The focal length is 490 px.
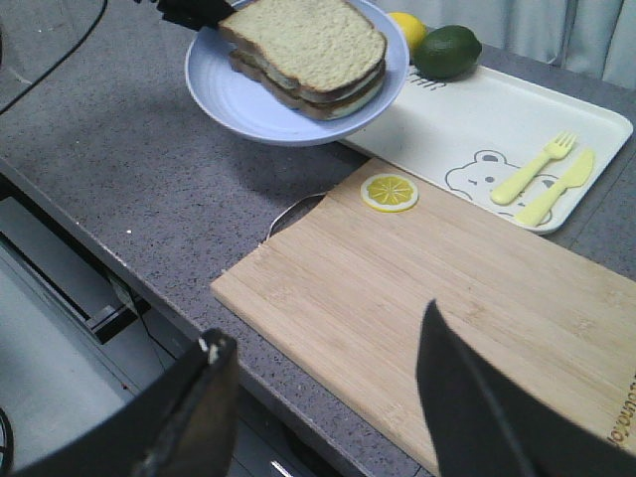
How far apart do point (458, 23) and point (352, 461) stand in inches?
27.41

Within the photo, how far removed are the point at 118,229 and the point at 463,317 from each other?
13.23 inches

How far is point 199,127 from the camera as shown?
0.61 meters

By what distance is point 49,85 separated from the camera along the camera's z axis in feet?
2.27

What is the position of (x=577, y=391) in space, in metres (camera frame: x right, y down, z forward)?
(0.183, 0.114, 0.345)

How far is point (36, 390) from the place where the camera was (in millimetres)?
1277

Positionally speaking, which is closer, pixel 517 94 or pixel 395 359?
pixel 395 359

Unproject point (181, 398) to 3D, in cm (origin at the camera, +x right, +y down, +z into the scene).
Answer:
(-2.2, 2.9, 8.2)

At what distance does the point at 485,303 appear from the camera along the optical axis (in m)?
0.40

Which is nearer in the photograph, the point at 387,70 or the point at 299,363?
the point at 299,363

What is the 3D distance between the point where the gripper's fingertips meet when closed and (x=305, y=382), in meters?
0.27

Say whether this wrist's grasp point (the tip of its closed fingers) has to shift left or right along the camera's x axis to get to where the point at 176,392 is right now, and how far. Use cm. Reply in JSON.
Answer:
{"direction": "left", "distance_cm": 2.7}

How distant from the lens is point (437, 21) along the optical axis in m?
0.81

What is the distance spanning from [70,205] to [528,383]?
459 mm

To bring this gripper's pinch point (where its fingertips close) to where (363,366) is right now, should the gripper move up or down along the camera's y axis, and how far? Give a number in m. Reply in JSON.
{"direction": "down", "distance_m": 0.071}

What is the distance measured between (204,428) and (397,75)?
448 millimetres

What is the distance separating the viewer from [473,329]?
0.38 meters

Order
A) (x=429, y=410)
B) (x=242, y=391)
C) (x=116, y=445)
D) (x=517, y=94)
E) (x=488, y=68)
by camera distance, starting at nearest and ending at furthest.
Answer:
(x=116, y=445)
(x=429, y=410)
(x=242, y=391)
(x=517, y=94)
(x=488, y=68)

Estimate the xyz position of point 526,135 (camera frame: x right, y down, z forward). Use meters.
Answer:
(0.253, -0.109, 0.590)

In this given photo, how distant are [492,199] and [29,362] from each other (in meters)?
1.32

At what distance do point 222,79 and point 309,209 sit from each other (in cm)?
16.7

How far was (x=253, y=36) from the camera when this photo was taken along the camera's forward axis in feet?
1.61

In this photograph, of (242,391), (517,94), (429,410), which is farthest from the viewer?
(517,94)

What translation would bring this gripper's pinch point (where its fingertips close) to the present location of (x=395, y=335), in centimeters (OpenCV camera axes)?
(5.9, 5.2, 26.4)

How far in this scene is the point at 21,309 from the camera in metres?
1.45

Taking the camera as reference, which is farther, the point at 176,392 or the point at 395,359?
the point at 395,359

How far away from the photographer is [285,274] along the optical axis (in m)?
0.42
